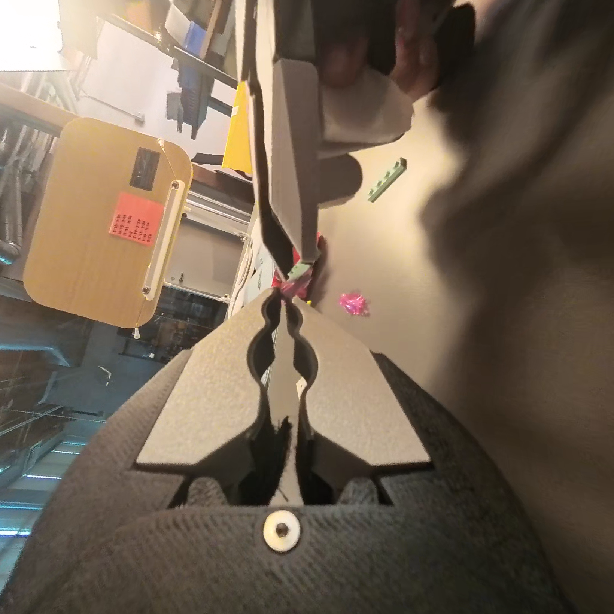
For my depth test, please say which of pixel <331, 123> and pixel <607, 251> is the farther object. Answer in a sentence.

Comparing pixel <331, 123> with pixel <607, 251>, the object at greater depth is pixel <331, 123>.

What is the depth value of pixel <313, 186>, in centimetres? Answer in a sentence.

As far as I can tell, pixel <313, 186> is 11.2 cm from the camera.

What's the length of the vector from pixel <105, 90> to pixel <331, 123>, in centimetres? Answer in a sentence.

In the real scene, pixel <105, 90> and pixel <331, 123> are separated by 596.0 cm, point to point.

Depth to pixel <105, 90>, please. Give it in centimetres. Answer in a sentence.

From the viewpoint of this photo, pixel <105, 90> is 434.6 cm away.

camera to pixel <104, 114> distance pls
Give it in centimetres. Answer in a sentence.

Pixel <104, 114> is at a depth of 431.3 cm.

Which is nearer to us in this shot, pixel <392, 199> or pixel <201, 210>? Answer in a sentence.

Of the two, pixel <392, 199> and pixel <201, 210>, the one nearest the camera is pixel <392, 199>.

